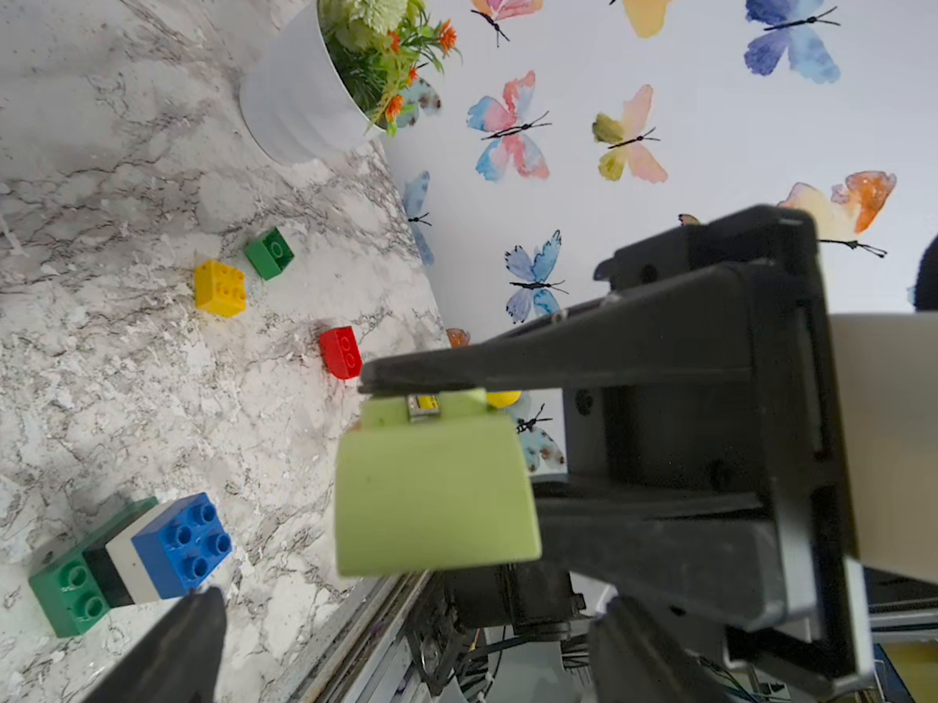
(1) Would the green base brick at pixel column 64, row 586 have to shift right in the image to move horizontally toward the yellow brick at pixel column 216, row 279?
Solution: yes
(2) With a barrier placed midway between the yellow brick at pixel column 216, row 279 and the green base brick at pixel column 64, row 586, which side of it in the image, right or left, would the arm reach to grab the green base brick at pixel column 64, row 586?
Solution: left
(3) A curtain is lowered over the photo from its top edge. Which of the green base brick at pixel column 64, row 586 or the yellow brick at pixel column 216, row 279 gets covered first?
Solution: the yellow brick
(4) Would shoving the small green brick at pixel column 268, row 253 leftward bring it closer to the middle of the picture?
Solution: no
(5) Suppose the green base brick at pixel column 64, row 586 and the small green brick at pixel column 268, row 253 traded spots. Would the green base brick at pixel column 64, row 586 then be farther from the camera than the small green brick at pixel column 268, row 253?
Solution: yes
